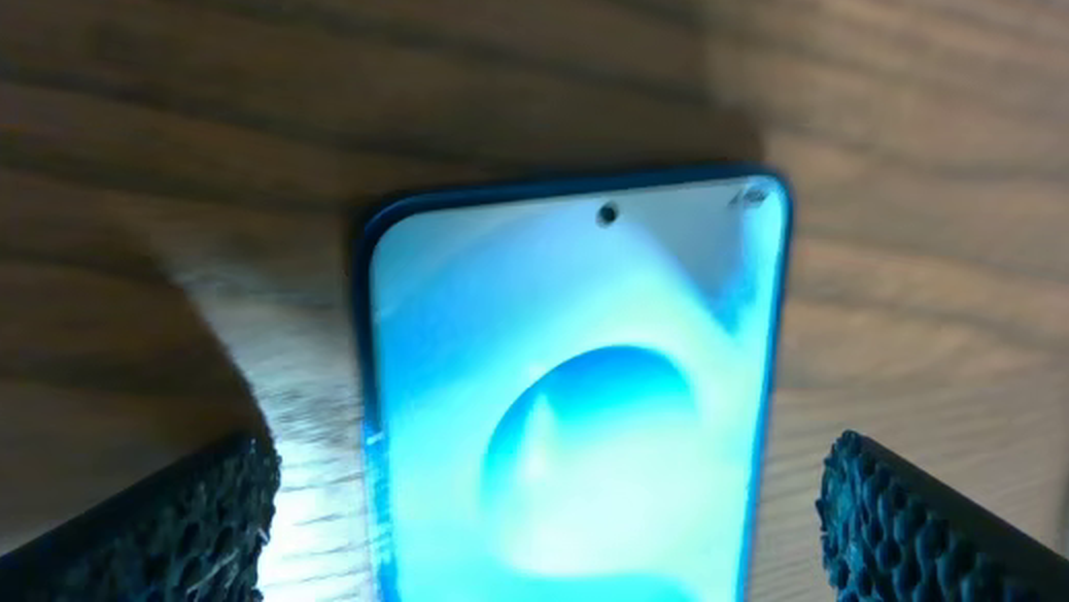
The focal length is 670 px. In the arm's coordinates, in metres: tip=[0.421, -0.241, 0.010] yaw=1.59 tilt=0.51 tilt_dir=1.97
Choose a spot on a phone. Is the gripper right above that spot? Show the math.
Phone: at (567, 299)
Where the gripper would land: (508, 425)
Offset right in the image: about 0.009 m
Offset up in the image: about 0.020 m
Image right, in the arm's axes = (cos(yaw), sin(yaw)) = (cos(1.59), sin(1.59)) = (-0.019, 1.000)
Image up, in the arm's axes = (-sin(yaw), cos(yaw)) = (-1.000, -0.019)
Move = offset right * image right + offset up * image up = 0.009 * (-0.019, 1.000) + 0.020 * (-1.000, -0.019) = (-0.020, 0.009) m
Target = tip + move = (0.421, -0.241) + (-0.020, 0.009) = (0.401, -0.232) m
Distance to move = sqrt((-0.020)^2 + 0.009^2) = 0.022 m
Lined up (within 0.02 m)? 0.022 >= 0.02, so no
